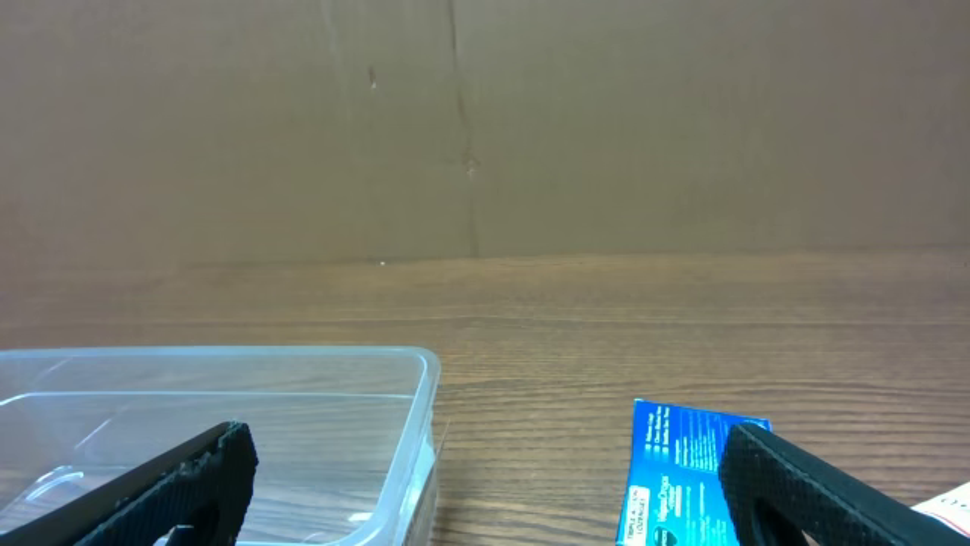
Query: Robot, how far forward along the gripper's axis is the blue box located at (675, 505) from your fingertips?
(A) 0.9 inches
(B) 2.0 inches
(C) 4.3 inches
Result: C
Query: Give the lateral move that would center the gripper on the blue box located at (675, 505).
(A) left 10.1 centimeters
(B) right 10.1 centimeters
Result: B
